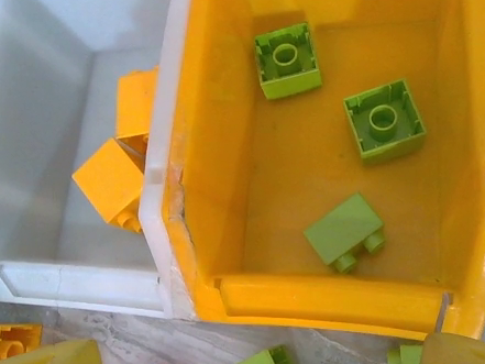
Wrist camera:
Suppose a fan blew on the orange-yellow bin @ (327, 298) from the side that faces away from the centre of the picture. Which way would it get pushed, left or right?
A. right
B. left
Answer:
B.
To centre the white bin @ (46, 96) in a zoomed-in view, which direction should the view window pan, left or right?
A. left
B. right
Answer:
A.
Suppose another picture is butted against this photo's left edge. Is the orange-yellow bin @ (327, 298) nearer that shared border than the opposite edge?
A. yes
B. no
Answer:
B.
